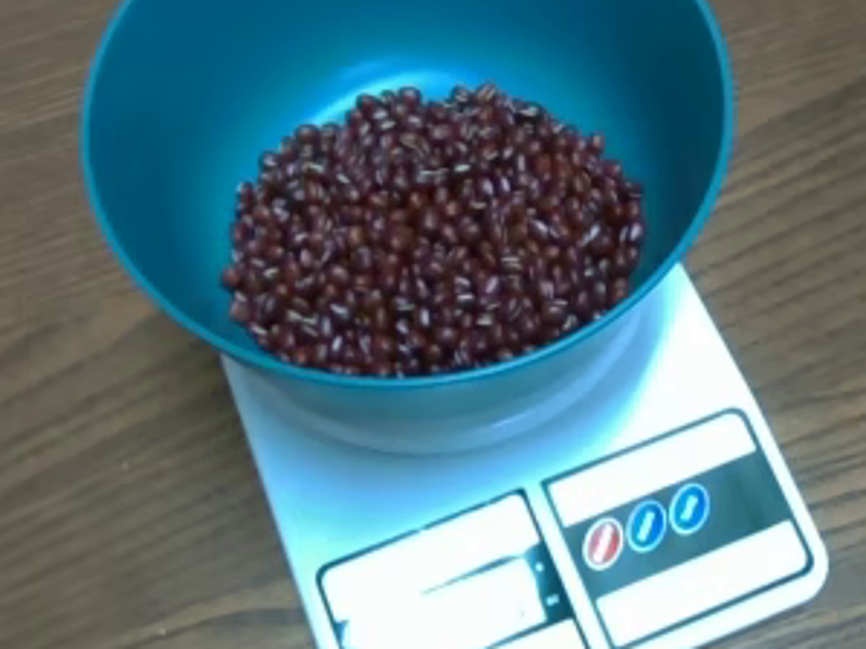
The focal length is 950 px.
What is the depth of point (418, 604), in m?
0.279
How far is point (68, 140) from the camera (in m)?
0.368
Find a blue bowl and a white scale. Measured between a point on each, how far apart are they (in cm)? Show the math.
Blue bowl: at (279, 18), depth ≈ 29.2 cm
White scale: at (519, 566), depth ≈ 28.3 cm
Offset in the image plane ≈ 18.5 cm
Depth offset = 29.2 - 28.3 = 0.9 cm
Straight-line distance = √(offset in the image plane² + depth offset²) = √(18.5² + 0.9²) = 18.5 cm
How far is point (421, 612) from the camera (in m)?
0.279
